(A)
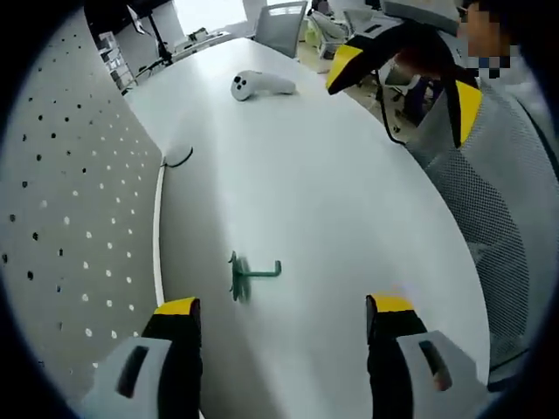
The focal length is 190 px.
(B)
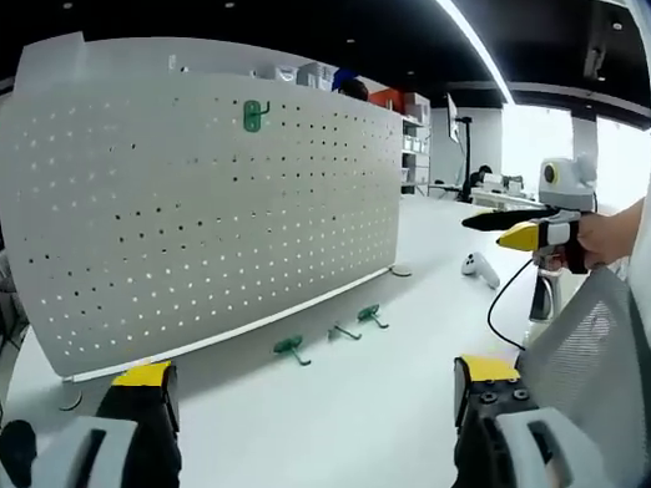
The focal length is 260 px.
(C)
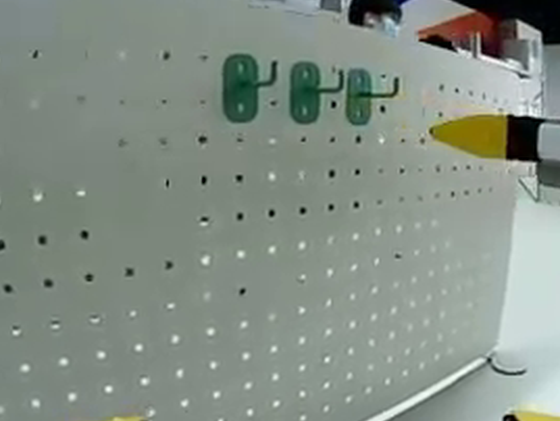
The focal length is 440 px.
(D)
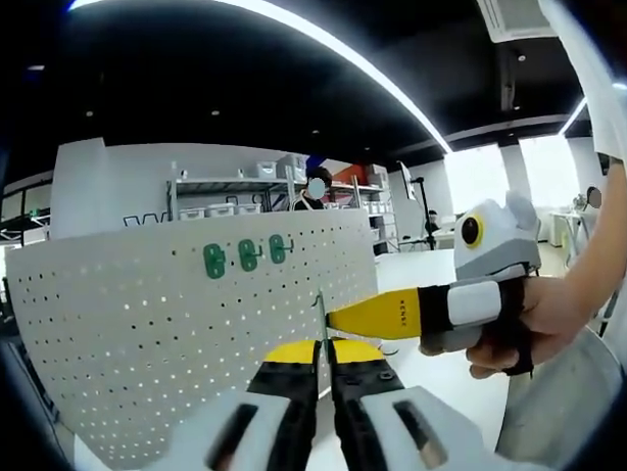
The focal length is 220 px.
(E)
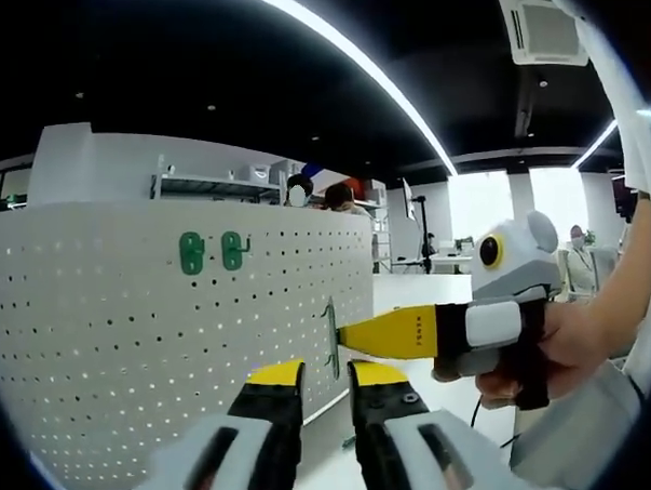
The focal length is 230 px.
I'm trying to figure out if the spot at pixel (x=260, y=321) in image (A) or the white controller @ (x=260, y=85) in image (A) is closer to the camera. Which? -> spot at pixel (x=260, y=321) in image (A)
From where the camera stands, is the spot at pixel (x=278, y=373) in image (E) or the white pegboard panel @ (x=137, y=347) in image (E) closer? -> spot at pixel (x=278, y=373) in image (E)
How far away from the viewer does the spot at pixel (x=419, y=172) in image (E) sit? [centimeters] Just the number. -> 514
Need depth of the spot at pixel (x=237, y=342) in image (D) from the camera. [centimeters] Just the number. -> 26
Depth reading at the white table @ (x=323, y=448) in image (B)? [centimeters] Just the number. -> 20
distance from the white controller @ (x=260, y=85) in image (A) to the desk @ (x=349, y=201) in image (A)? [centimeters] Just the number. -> 28
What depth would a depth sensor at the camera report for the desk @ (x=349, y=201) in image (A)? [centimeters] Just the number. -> 19
